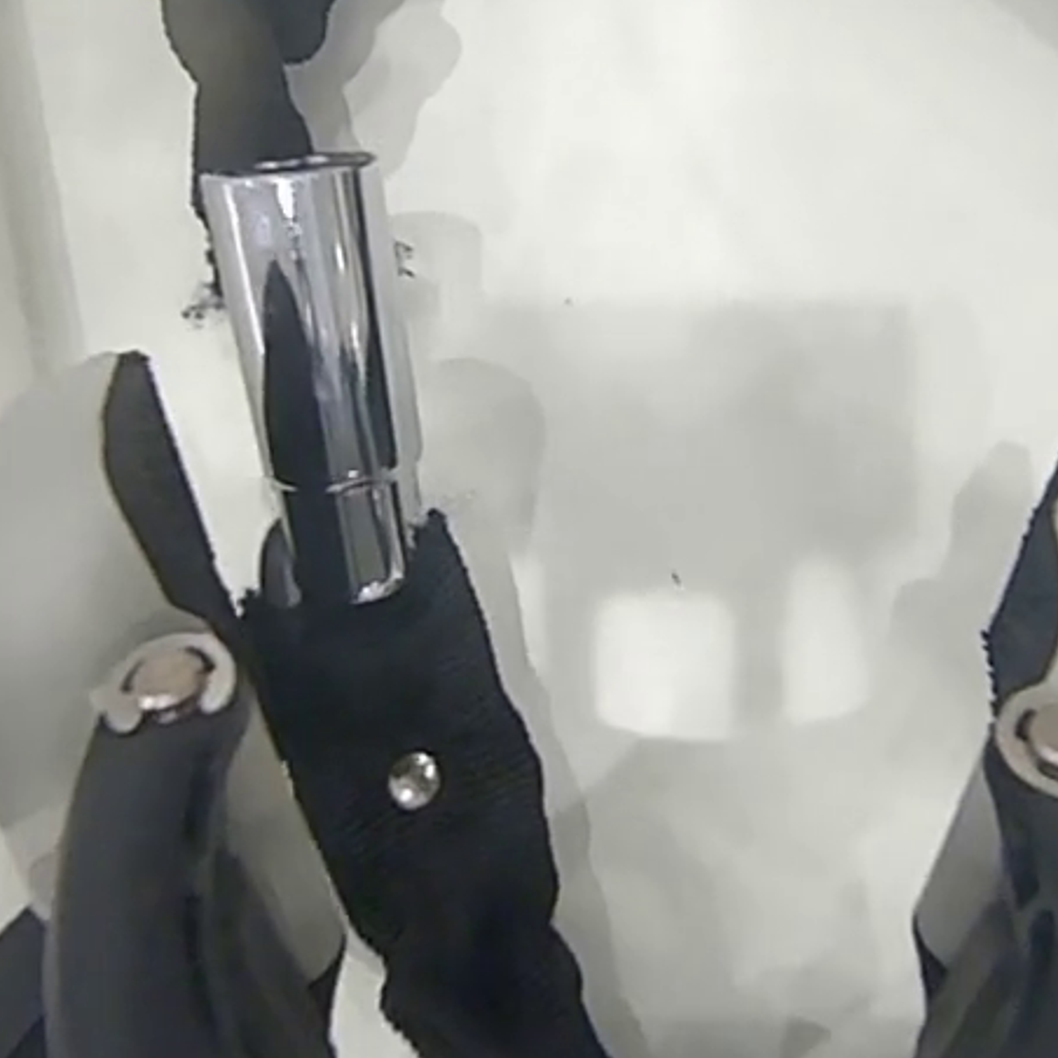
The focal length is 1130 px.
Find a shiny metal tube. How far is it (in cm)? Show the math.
Position in the image: (305, 251)
Edge pixels: (286, 163), (368, 600)
Span in pixels = √((368 − 286)² + (600 − 163)²) = 445 px
Physical span ≈ 4.8 cm
Depth = focal length × physical span ÷ span in pixels = 1130 × 4.8 ÷ 445 = 12.2 cm
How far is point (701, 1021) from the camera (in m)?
0.145
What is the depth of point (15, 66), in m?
0.167
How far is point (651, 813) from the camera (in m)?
0.148
